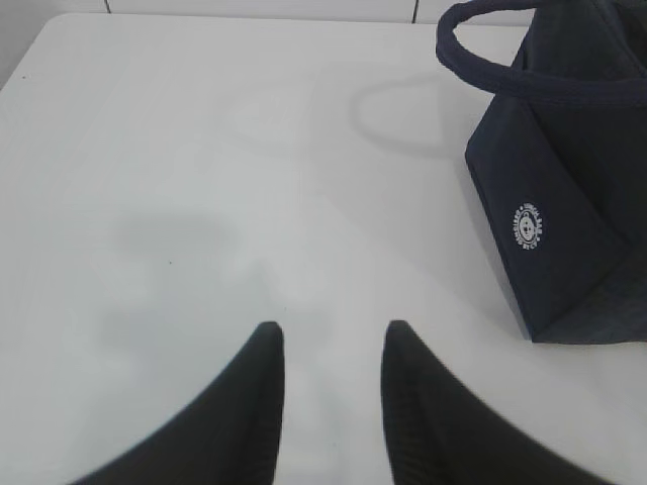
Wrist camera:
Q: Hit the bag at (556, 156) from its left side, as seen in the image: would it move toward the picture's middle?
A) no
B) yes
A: A
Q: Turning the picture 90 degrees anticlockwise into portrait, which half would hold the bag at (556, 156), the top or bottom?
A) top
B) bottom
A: A
